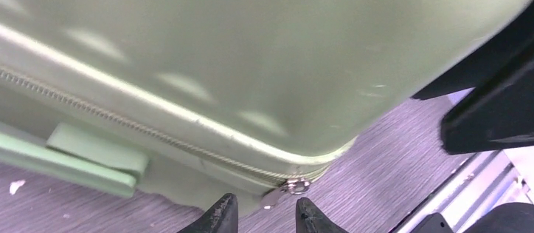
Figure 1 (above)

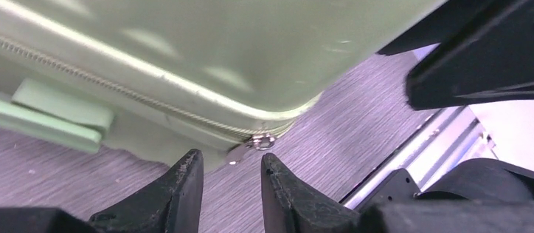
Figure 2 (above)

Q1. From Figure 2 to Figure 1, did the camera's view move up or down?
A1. up

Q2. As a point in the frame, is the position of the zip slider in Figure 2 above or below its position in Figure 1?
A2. above

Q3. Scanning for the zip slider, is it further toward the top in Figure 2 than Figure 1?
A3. yes

